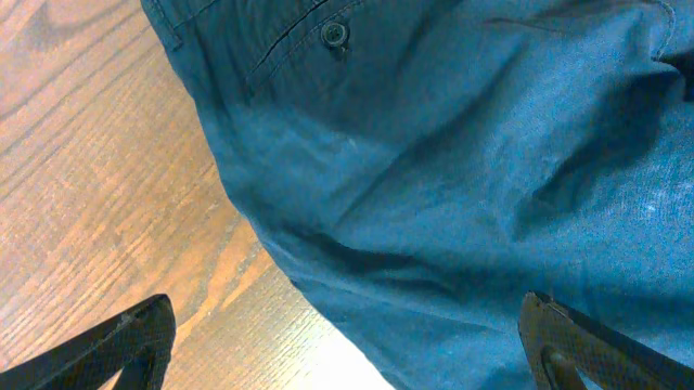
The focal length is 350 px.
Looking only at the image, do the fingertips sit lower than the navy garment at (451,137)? yes
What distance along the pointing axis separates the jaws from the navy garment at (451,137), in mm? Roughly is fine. 106
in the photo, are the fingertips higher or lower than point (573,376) higher
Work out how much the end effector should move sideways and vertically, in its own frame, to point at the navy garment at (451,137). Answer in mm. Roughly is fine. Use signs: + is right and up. 55, 22
